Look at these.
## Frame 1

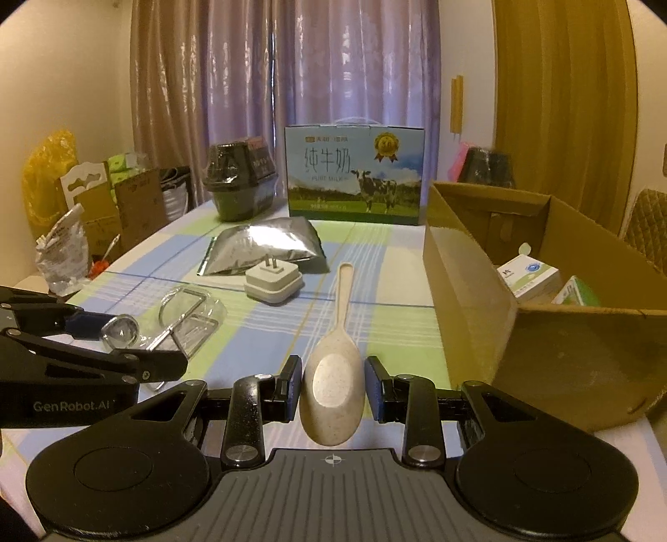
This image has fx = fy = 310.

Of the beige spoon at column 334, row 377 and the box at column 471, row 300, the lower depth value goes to the beige spoon.
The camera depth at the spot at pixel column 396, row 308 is 36.3 cm.
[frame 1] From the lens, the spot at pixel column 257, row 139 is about 61.4 cm away.
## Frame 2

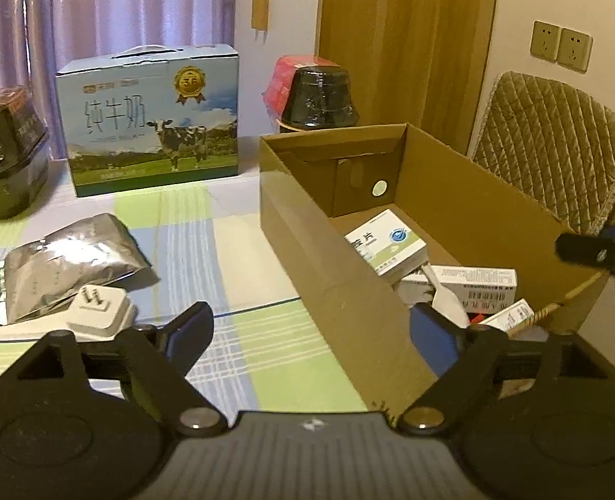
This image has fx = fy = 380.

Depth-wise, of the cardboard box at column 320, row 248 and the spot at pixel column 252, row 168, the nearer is the cardboard box at column 320, row 248.
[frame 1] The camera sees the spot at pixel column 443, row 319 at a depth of 30.4 cm.
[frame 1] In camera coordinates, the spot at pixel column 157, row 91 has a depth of 137.0 cm.
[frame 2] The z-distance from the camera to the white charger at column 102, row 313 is 31.6 cm.
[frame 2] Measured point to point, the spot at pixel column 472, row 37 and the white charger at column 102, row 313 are 95.6 cm apart.
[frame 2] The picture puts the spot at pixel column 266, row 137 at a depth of 41.1 cm.
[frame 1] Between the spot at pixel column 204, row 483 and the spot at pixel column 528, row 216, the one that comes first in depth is the spot at pixel column 204, row 483.
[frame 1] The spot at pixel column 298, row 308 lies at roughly 36.9 cm from the camera.
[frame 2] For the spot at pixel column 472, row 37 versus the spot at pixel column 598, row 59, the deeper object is the spot at pixel column 472, row 37.
